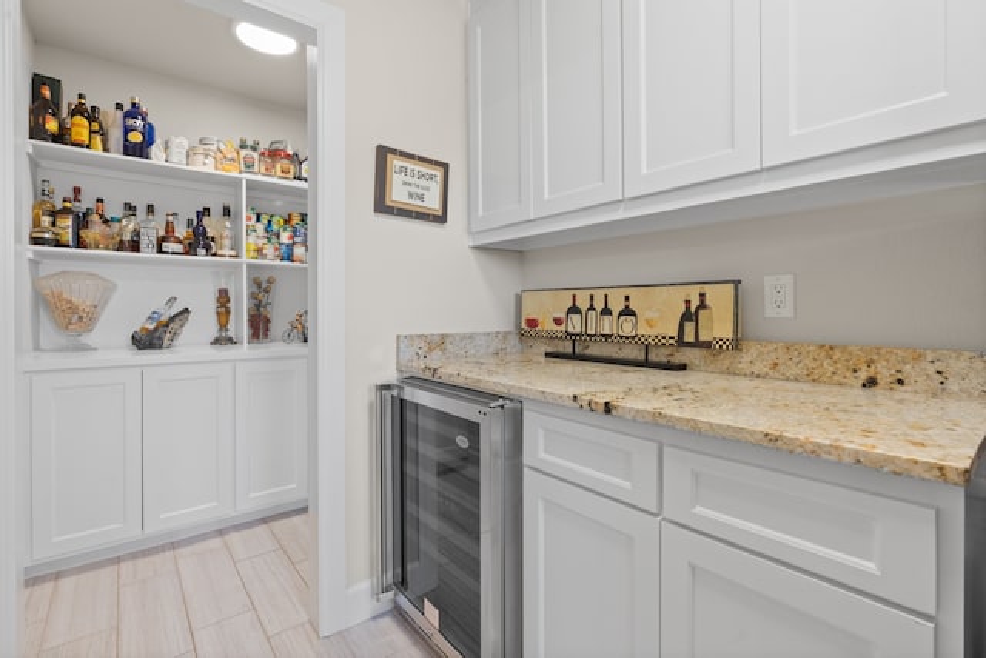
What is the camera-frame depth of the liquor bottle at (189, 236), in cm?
246.9
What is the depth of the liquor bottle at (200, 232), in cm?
249.3
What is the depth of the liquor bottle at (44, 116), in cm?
204.9
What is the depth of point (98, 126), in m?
2.203
